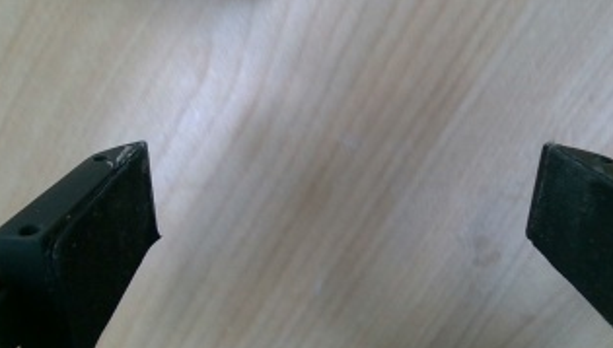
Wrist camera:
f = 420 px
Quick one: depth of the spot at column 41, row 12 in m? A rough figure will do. About 0.13m
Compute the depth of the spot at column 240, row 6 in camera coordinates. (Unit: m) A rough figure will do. About 0.13m
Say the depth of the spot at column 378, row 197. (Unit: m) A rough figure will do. About 0.14m
